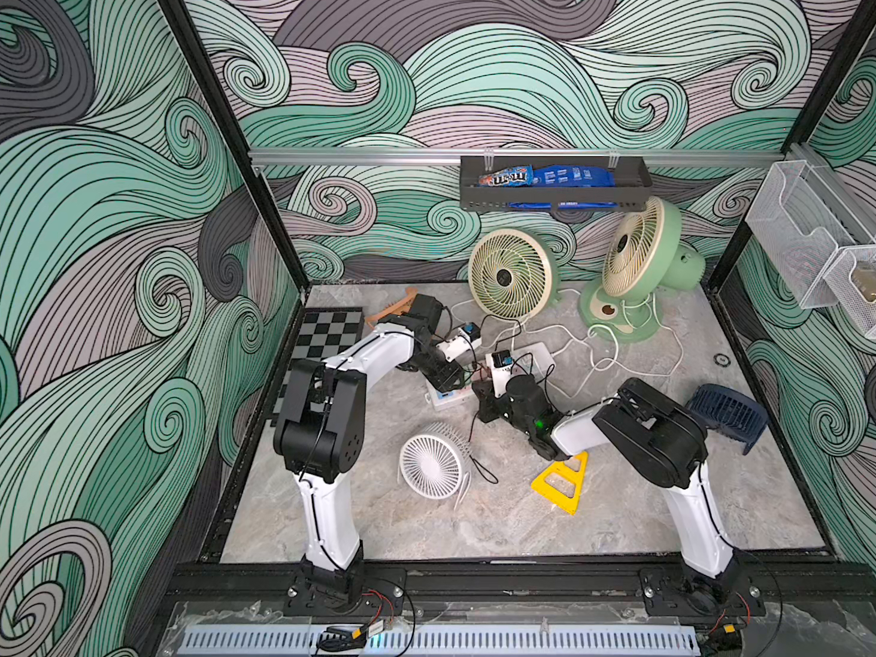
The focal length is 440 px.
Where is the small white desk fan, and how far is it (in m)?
(432, 462), 0.799 m
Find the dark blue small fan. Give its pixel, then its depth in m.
(738, 417), 0.830 m
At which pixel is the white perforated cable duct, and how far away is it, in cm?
(255, 639), 70.9 cm
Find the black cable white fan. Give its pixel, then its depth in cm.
(435, 463), 79.7 cm
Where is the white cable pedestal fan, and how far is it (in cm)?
(623, 307), 110.4 cm
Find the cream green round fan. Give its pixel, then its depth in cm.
(514, 274), 105.2 cm
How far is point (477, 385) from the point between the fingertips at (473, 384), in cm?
2.7
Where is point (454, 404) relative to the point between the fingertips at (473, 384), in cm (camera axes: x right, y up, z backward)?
-4.1, -4.5, 0.5
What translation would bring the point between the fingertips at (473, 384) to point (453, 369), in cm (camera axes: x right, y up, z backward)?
-3.5, 4.6, 11.4
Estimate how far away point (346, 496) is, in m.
0.609
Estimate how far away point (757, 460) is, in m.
0.904
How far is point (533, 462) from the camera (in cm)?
90.4
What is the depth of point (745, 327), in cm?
114.4
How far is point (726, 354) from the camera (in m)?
1.077
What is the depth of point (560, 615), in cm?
72.6
